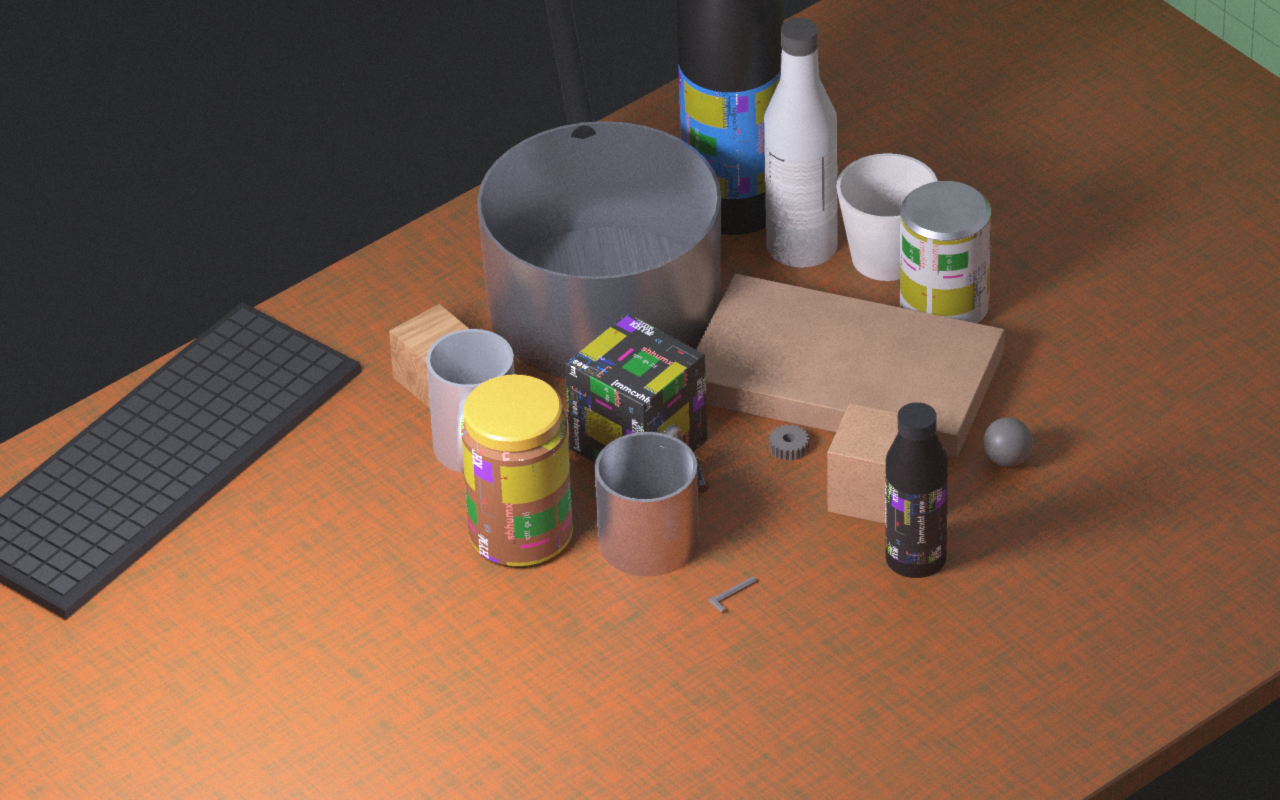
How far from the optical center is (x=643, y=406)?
4.041 meters

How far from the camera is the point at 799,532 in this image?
4.064 m

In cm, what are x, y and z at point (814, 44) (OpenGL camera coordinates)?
(14.2, 28.9, -416.6)

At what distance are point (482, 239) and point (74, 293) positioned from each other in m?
1.168

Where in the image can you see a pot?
(596, 228)

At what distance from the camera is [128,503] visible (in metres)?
4.088

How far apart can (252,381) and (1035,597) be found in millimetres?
676

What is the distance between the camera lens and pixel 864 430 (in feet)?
13.296

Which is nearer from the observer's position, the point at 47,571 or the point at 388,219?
the point at 47,571

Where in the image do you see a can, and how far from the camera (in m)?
(945,251), 4.167 m

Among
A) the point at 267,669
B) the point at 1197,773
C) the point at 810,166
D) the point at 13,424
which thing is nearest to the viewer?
the point at 267,669

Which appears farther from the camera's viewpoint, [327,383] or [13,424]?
[13,424]

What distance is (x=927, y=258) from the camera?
164.43 inches

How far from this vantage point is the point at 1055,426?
4.146 m

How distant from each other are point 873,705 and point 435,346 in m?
0.475

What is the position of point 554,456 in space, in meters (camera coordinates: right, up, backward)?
(-0.066, -0.044, -3.977)

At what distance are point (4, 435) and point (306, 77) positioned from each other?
0.623 m

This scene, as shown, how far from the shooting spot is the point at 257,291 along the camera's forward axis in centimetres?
526.4

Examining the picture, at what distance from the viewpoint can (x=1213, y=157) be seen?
14.402 ft
